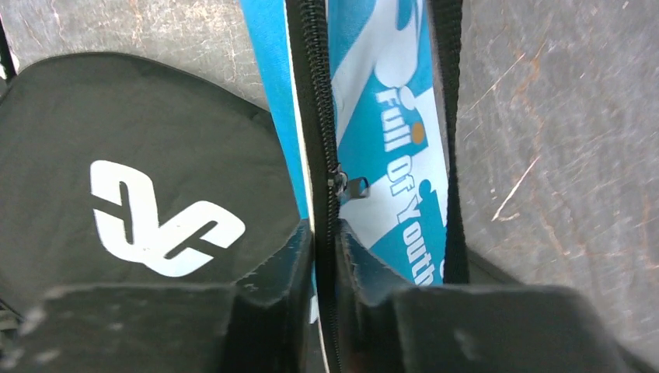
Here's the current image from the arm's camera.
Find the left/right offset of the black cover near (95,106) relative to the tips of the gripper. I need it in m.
left: 0.159 m
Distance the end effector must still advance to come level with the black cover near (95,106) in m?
around 0.106 m
